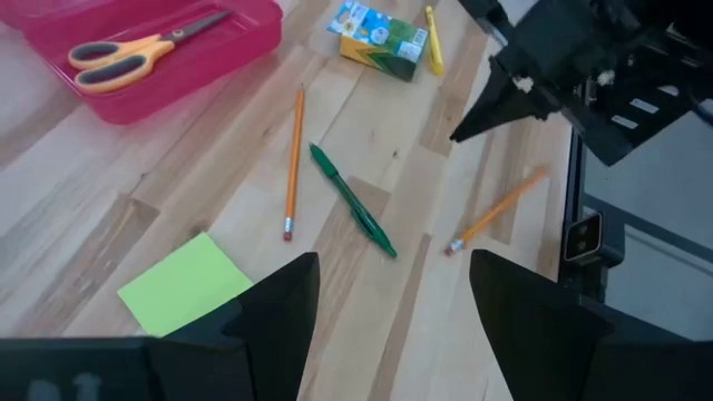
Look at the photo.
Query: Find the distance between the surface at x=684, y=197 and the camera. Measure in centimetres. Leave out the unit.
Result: 169.4
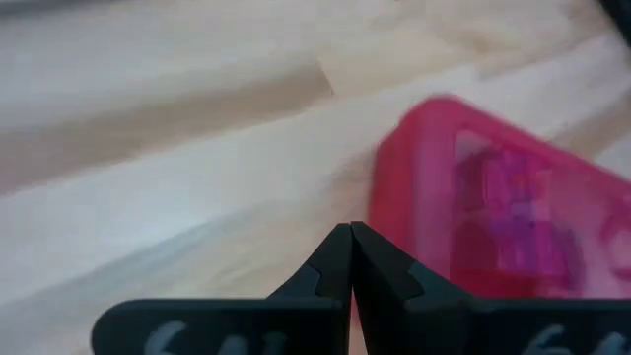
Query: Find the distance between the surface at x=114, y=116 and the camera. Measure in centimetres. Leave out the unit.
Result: 17.1
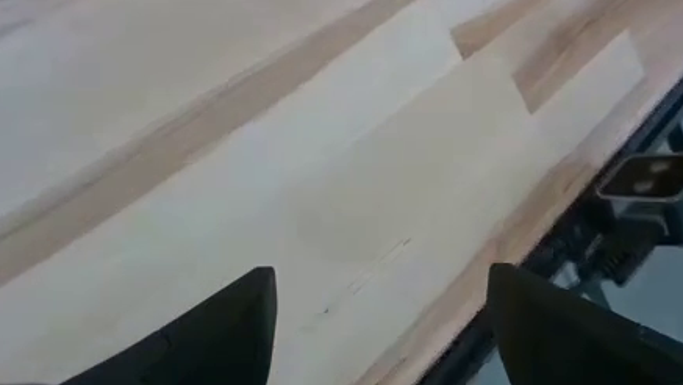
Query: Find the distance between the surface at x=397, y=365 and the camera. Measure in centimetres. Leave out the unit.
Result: 21.2
